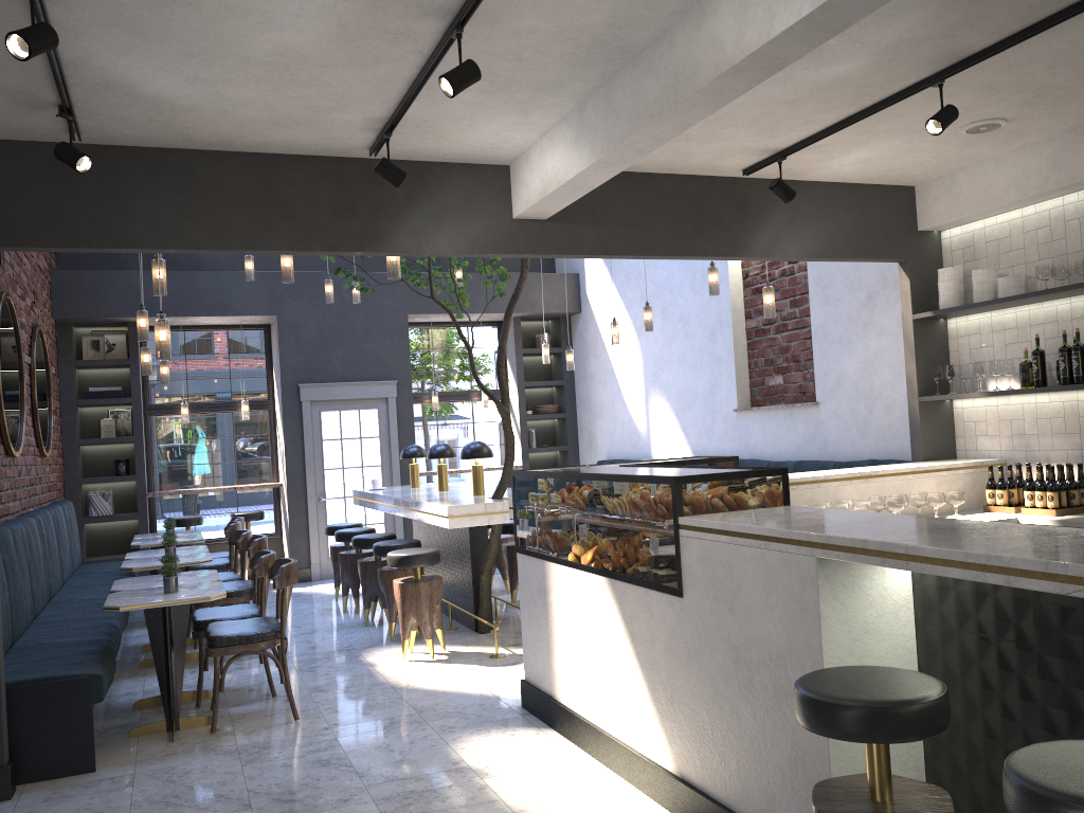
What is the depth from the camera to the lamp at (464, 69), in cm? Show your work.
Edges: (456, 33), (479, 80)
Physical size across the view ≈ 19.0 cm
Size in the image = √((479 − 456)² + (80 − 33)²) = 52 px
Focal length ≈ 940 px
Distance from the camera = focal length × physical size ÷ size in the image = 940 × 19.0 ÷ 52 = 343.5 cm
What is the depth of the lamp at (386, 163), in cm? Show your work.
Edges: (385, 139), (405, 178)
Physical size across the view ≈ 21.2 cm
Size in the image = √((405 − 385)² + (178 − 139)²) = 44 px
Distance from the camera = focal length × physical size ÷ size in the image = 940 × 21.2 ÷ 44 = 452.9 cm
